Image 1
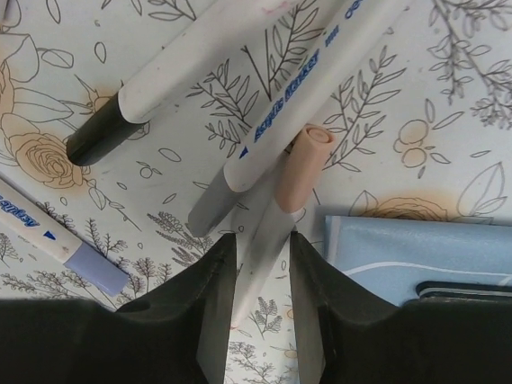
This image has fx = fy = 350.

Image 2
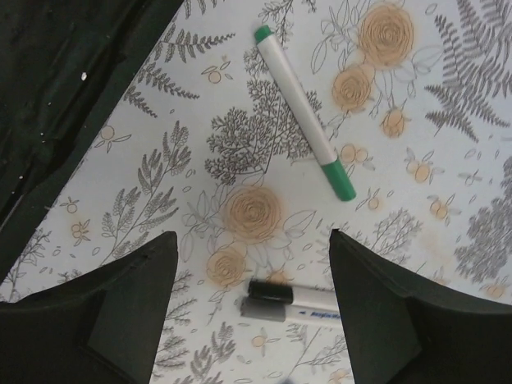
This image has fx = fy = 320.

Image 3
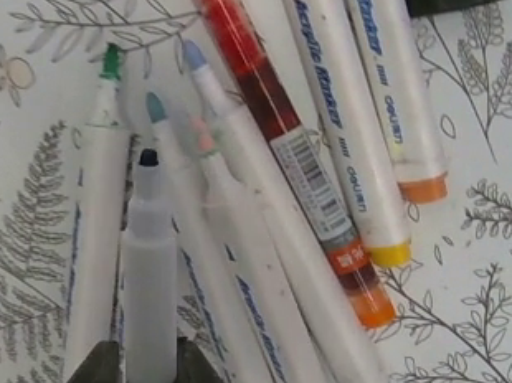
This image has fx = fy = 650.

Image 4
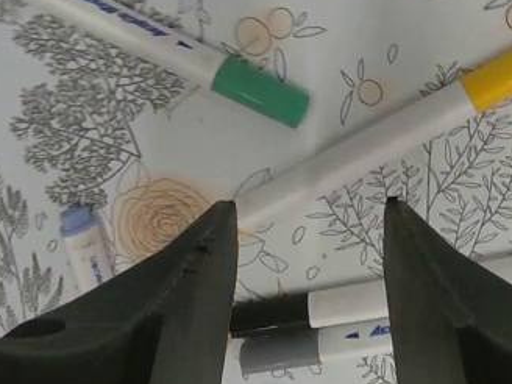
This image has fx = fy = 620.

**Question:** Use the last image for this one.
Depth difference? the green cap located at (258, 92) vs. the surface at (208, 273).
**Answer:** Just about 8.3 centimetres.

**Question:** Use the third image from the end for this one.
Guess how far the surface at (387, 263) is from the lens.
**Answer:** About 10.3 centimetres from the camera.

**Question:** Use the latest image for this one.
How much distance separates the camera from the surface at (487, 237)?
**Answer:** Roughly 20.6 centimetres.

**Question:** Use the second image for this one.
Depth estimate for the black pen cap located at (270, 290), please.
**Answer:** About 22.2 centimetres from the camera.

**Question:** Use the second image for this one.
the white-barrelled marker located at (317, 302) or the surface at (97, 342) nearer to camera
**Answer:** It looks like the surface at (97, 342) is nearer.

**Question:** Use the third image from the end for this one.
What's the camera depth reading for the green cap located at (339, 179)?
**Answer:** Roughly 21.5 centimetres.

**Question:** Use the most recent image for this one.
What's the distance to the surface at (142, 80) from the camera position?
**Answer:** The surface at (142, 80) sits about 20.9 centimetres away.

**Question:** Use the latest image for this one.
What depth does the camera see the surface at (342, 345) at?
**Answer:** Roughly 22.0 centimetres from the viewpoint.

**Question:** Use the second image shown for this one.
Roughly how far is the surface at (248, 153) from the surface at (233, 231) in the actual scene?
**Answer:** My estimate is 5.4 centimetres.

